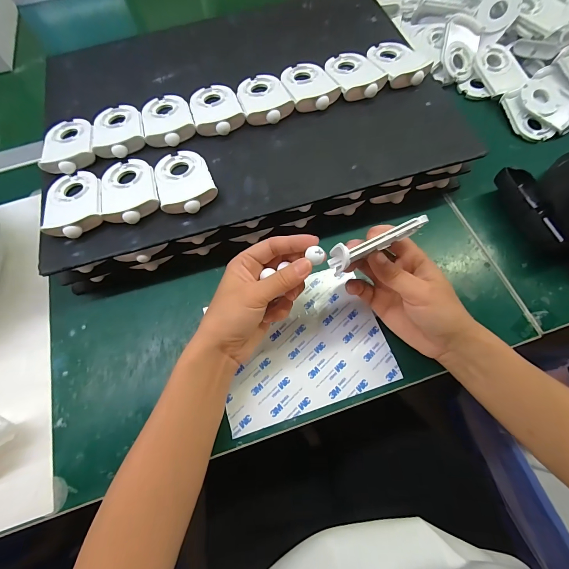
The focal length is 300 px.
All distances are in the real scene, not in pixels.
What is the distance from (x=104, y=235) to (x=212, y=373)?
0.193 metres

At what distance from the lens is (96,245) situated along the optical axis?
316mm

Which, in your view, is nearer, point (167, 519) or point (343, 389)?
point (167, 519)

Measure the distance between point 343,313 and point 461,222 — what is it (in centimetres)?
19.0

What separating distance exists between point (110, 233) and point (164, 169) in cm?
9.2

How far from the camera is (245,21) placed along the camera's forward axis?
44.5 cm

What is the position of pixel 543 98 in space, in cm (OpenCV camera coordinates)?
(36.0, -25.9, 42.2)

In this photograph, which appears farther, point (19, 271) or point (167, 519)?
point (19, 271)

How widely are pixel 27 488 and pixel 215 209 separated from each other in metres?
0.338

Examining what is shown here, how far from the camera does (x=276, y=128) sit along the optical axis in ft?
1.191

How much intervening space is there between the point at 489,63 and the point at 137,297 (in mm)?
604

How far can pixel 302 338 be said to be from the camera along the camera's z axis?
1.056ft

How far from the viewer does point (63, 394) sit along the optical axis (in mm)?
313

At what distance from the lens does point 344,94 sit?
0.368 m

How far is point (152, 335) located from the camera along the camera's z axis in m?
0.332

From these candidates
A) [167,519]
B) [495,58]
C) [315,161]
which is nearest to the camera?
[167,519]

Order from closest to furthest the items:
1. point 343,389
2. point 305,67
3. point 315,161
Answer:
point 343,389 → point 315,161 → point 305,67

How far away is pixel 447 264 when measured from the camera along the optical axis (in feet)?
1.149

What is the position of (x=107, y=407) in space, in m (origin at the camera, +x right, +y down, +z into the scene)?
(-0.177, 0.123, 0.304)

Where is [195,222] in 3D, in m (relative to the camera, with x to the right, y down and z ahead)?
(-0.094, -0.065, 0.318)

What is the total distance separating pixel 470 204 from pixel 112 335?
0.451 metres

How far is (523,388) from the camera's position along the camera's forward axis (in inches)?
9.92

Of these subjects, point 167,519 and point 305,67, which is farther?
point 305,67
